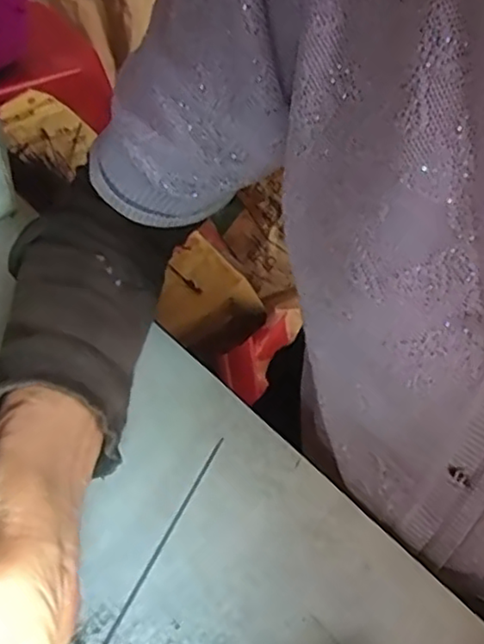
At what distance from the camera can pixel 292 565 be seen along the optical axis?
299 millimetres

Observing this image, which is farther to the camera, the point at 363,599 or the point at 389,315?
the point at 363,599

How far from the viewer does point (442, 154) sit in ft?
0.675

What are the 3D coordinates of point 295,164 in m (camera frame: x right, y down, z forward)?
(0.021, -0.061, 0.251)

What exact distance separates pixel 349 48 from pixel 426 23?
0.105ft

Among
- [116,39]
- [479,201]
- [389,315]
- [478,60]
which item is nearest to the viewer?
[478,60]

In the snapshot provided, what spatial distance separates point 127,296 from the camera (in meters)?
0.325

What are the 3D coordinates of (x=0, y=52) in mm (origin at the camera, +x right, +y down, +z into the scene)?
(-393, -440, 1053)

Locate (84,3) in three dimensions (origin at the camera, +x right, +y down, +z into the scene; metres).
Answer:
(-0.352, -0.712, 1.431)

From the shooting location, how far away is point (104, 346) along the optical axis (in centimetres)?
30.1

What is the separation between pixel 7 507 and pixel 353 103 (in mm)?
179

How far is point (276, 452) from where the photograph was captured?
33.2cm

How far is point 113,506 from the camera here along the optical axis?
0.313 m

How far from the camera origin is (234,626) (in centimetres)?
28.4

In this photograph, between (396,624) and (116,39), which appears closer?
(396,624)

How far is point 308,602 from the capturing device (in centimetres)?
29.0

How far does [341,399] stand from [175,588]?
0.107m

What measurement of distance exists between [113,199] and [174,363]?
0.092 metres

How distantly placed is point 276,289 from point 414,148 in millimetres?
717

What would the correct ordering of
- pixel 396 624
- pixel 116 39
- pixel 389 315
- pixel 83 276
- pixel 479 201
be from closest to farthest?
1. pixel 479 201
2. pixel 389 315
3. pixel 396 624
4. pixel 83 276
5. pixel 116 39

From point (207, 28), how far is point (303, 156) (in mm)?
66

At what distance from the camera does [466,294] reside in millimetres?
226

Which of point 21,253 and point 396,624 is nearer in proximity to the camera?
point 396,624
